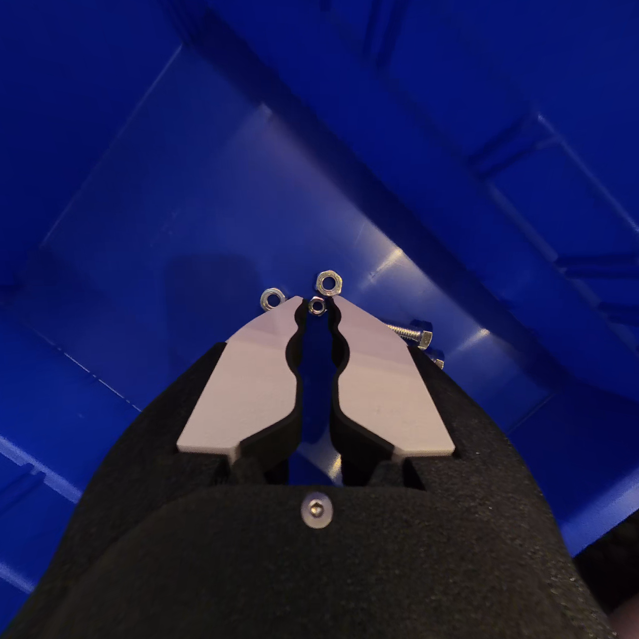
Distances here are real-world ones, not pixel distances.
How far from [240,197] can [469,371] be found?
15.6 cm

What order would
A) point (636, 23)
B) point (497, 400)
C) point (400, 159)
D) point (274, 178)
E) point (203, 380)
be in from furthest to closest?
point (497, 400), point (274, 178), point (400, 159), point (203, 380), point (636, 23)

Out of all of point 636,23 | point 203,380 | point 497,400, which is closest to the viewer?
point 636,23

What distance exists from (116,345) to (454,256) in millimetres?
190

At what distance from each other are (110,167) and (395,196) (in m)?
0.143

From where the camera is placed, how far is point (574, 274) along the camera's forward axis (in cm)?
9.3

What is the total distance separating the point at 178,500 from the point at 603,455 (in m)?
0.173

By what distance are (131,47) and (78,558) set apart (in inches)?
6.67

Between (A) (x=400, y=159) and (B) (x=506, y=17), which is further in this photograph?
(A) (x=400, y=159)

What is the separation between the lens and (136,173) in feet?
0.450

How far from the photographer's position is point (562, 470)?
0.132 m

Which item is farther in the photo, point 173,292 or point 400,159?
point 173,292

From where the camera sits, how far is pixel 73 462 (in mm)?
122

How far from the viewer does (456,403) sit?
0.246ft

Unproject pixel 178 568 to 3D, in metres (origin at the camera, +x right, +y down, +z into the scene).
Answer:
(-0.021, 0.038, 0.043)

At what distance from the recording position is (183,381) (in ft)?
0.262

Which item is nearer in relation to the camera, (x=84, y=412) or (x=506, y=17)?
(x=506, y=17)

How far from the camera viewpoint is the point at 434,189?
0.368ft

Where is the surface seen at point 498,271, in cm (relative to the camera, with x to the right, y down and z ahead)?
(8.2, -2.2, 12.5)

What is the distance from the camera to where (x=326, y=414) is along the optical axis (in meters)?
0.161

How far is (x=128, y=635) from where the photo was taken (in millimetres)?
37

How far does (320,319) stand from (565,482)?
0.139m

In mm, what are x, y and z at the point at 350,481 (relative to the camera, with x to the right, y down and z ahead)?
(19, 97, 168)
